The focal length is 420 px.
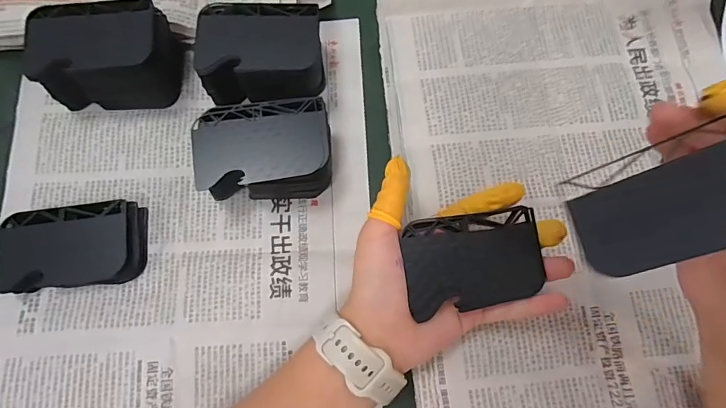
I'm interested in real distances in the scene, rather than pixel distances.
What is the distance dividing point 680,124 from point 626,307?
0.16 m

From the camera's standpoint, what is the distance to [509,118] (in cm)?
33.3

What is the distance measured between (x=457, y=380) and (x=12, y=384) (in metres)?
0.29

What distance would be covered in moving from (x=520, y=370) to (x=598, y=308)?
0.07 m

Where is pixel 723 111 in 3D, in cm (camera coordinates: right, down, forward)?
(14.9, -3.8, 17.4)

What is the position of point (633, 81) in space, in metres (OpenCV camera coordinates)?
(0.221, -0.100, 0.344)

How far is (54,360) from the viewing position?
0.28 metres

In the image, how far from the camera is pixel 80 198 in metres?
0.31

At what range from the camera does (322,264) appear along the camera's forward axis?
0.30 meters

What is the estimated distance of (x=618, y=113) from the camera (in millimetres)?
335

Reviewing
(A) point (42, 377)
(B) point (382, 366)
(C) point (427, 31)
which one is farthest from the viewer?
(C) point (427, 31)

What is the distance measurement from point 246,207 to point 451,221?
0.15m

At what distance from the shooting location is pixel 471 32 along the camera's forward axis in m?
0.35

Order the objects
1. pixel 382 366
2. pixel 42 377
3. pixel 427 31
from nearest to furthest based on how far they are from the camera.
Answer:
pixel 382 366, pixel 42 377, pixel 427 31

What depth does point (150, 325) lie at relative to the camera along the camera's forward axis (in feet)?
0.94

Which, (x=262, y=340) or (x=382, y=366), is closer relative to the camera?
(x=382, y=366)

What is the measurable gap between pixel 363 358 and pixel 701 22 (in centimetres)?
40.0

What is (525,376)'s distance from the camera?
0.28 meters

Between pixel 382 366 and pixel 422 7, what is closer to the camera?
pixel 382 366

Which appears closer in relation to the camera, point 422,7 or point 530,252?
point 530,252

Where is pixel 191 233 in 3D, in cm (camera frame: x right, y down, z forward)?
(-12.6, 2.2, 31.0)

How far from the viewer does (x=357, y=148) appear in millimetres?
333

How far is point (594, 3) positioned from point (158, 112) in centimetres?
36.8
